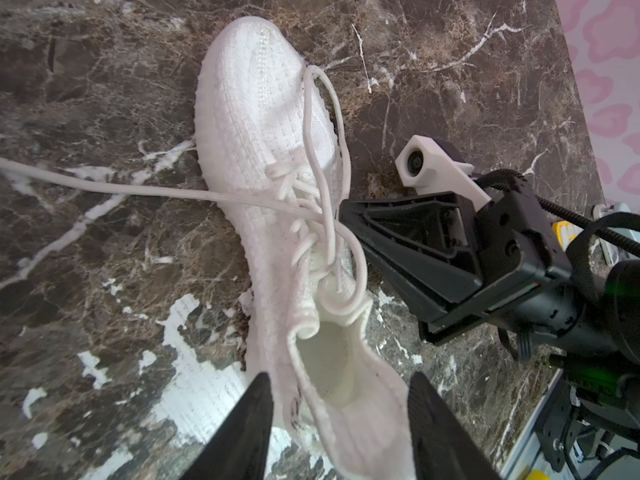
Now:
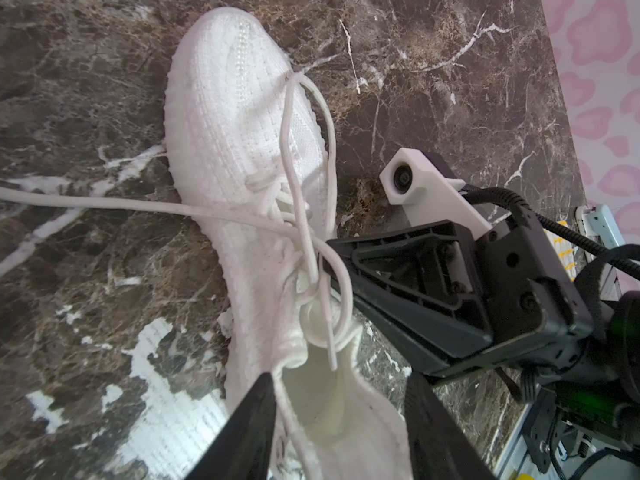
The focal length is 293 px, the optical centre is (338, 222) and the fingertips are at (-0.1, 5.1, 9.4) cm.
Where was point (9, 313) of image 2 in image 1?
[65, 283]
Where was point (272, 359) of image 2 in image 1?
[287, 326]
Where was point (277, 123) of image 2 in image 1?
[295, 118]
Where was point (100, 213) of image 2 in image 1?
[139, 199]
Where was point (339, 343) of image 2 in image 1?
[350, 315]
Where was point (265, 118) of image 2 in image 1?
[283, 115]
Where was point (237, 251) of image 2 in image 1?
[258, 232]
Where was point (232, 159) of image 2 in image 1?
[254, 151]
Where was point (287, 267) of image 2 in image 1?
[301, 247]
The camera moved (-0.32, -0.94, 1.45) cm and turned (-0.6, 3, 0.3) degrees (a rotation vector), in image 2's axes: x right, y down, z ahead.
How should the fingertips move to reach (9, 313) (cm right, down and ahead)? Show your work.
In image 1: (65, 283)
Lens distortion: small
Without the rotation = (65, 283) rotated by (0.6, -3, -0.3) degrees = (36, 284)
Parallax in y = 284 - 313 = -29 px
Pixels from centre = 284 - 222 = 62 px
Depth = (focal length * move down - pixels from centre * move ahead) / parallax = (293 * (-0.94) - 62 * 1.45) / (-29) = (-275.42 - 89.9) / (-29) = -365.32 / (-29) = 12.6 cm
Right of the camera ~ -14.2 cm
Down from the camera ~ 3.7 cm
Offset = (right, down, depth) - fingertips = (-14.2, 3.7, 12.6) - (-0.1, 5.1, 9.4) = (-14.1, -1.4, 3.2) cm
Is that point where the fingertips would close? no
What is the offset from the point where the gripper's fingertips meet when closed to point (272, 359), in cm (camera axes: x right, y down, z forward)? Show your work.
In image 1: (287, 326)
Lens distortion: small
Without the rotation = (287, 326) rotated by (0.6, -3, -0.3) degrees = (272, 324)
Parallax in y = 324 - 359 = -35 px
Pixels from centre = 324 - 222 = 102 px
Depth = (focal length * move down - pixels from centre * move ahead) / parallax = (293 * (-0.94) - 102 * 1.45) / (-35) = (-275.42 - 147.9) / (-35) = -423.32 / (-35) = 12.1 cm
Right of the camera ~ -2.7 cm
Down from the camera ~ 5.3 cm
Offset = (right, down, depth) - fingertips = (-2.7, 5.3, 12.1) - (-0.1, 5.1, 9.4) = (-2.6, 0.2, 2.7) cm
Is that point where the fingertips would close? no
